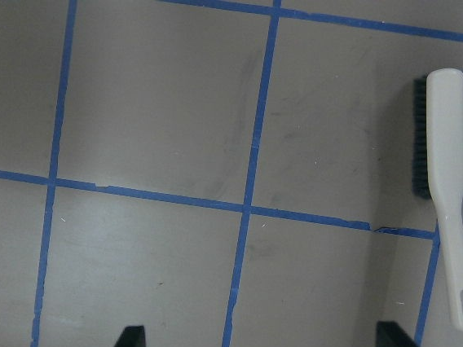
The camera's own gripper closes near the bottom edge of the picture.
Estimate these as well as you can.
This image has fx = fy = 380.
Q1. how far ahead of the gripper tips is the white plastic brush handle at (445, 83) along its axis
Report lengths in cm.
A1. 25.7 centimeters

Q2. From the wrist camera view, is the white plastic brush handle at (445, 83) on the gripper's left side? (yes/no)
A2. No

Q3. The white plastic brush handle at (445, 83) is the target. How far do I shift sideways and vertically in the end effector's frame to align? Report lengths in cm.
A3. 21.7 centimeters to the right / 15.6 centimeters up

